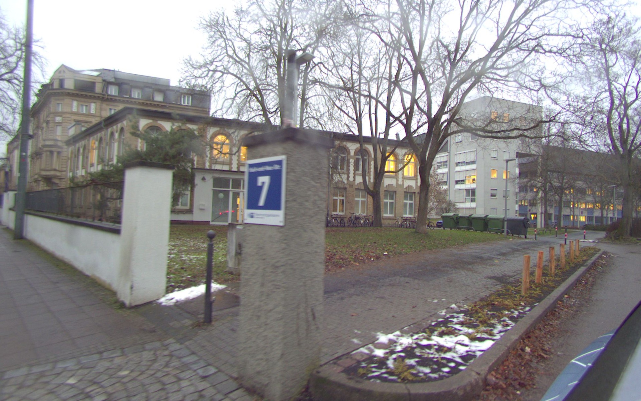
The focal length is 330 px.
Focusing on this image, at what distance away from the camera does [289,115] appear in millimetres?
2737

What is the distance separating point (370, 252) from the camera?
960cm

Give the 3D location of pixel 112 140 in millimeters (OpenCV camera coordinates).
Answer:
(-16531, -4380, 26837)

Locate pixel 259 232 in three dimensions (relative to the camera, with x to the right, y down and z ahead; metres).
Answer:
(-2.77, 1.67, 16.25)

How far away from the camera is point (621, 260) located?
11.7m

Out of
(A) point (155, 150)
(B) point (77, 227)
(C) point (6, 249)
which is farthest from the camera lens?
(A) point (155, 150)

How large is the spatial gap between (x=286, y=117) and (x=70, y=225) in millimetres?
7104

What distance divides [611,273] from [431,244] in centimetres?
504

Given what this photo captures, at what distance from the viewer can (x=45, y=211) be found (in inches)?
420

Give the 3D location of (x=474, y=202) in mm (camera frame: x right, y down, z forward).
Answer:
(26102, 951, 54521)

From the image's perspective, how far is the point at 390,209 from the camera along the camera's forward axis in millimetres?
30419

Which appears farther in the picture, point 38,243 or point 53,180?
point 53,180

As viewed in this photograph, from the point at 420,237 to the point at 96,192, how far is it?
12468 mm

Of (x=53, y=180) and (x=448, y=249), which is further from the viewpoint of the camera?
(x=53, y=180)

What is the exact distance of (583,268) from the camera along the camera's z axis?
8481 millimetres

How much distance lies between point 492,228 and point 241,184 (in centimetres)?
1844

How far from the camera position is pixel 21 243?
10.9 metres

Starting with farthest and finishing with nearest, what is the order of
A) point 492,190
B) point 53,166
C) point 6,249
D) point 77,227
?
point 492,190 > point 53,166 > point 6,249 > point 77,227

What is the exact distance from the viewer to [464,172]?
56425 mm

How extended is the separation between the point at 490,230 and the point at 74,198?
990 inches

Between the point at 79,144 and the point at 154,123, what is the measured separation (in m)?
15.5

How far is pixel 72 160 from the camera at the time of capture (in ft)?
114

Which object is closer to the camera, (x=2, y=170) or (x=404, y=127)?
(x=404, y=127)
